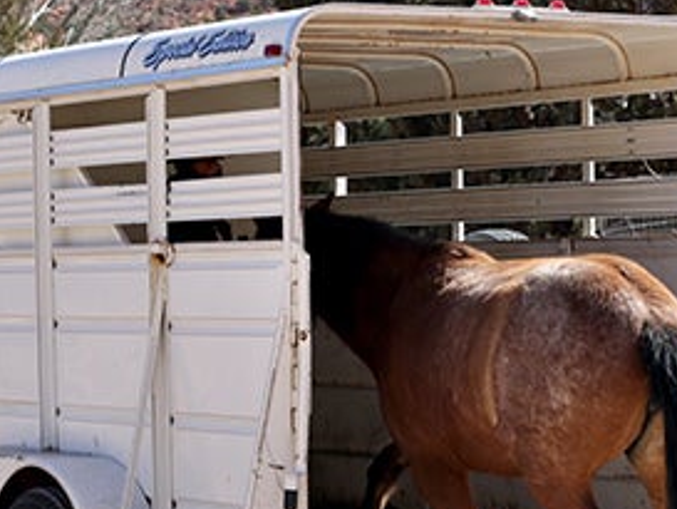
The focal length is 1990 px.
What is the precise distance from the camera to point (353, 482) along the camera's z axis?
35.8ft

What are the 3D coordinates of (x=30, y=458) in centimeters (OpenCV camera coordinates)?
(-132, 88, 876)

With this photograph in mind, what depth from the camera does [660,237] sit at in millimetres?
9638

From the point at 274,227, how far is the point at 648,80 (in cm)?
250

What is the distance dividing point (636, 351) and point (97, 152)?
2.60 meters

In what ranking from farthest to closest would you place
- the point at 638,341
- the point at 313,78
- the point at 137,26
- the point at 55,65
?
the point at 137,26 > the point at 313,78 > the point at 55,65 > the point at 638,341

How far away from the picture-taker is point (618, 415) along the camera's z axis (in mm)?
7636

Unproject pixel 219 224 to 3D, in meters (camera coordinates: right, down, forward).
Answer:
(-0.51, -0.13, 8.66)

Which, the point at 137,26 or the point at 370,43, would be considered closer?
the point at 370,43

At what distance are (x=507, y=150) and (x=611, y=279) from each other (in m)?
2.81

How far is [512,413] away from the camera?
7.84m

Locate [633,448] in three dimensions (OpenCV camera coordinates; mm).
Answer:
(1167, 766, 7819)

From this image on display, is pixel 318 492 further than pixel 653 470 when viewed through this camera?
Yes

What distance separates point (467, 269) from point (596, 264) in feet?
2.63

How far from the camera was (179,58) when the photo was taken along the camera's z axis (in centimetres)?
825

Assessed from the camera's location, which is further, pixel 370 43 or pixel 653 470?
pixel 370 43

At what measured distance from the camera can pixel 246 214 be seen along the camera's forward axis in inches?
313

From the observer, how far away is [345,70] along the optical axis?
10.8 meters

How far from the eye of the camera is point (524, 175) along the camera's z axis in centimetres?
2086

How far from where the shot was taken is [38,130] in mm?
9102

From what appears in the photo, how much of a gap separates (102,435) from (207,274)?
3.35 feet

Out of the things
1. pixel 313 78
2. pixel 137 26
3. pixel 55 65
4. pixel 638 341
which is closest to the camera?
pixel 638 341

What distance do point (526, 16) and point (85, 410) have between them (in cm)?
258
